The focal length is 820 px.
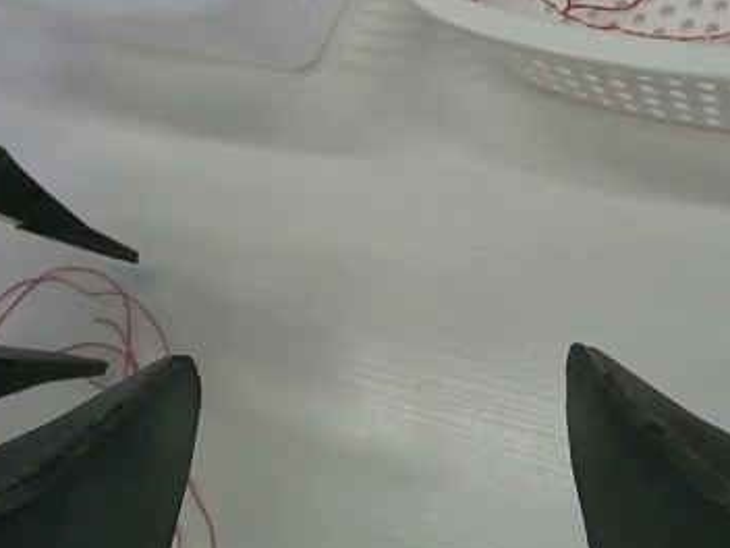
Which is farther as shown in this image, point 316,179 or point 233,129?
point 233,129

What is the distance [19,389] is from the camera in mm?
339

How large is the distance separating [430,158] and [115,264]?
0.179 m

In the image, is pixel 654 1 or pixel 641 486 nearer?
pixel 641 486

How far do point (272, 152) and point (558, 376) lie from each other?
7.45 inches

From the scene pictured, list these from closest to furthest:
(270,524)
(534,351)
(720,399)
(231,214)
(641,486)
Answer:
(641,486), (720,399), (534,351), (270,524), (231,214)

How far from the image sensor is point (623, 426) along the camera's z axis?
10.8 cm

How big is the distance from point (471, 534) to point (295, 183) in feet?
0.617

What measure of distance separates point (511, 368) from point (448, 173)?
3.83 inches

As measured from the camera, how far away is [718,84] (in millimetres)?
252

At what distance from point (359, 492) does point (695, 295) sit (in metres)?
0.156

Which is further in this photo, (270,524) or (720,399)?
(270,524)

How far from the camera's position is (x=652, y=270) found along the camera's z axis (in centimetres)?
31.9

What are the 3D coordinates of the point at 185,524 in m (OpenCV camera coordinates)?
(-0.079, 0.110, 0.367)

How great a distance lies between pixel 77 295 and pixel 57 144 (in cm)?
10.6

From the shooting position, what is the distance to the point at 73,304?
1.446 feet

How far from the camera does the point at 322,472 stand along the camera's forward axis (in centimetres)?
34.8

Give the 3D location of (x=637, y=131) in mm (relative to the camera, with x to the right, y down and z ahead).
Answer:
(116, -60, 342)

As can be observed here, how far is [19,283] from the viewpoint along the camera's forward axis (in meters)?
0.463

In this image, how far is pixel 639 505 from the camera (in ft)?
0.331

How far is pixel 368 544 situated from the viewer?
0.329 meters

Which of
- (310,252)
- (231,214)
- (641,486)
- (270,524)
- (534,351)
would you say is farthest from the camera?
(231,214)

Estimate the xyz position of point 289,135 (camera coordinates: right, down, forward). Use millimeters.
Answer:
(-38, -70, 420)
